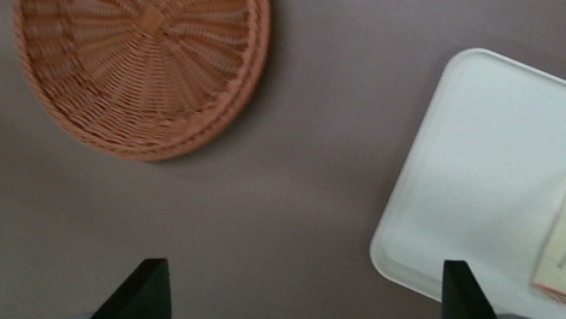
Which side of the fingers is the tray near (486,170) on, and how far over?
(A) left: 6.4 inches (B) right: 6.4 inches
Answer:
(B)
Given the gripper's current pointing direction, how far ahead of the fingertips is the tray near (486,170)?
(A) 21.4 inches (B) 12.6 inches (C) 36.6 inches
Answer:
(B)
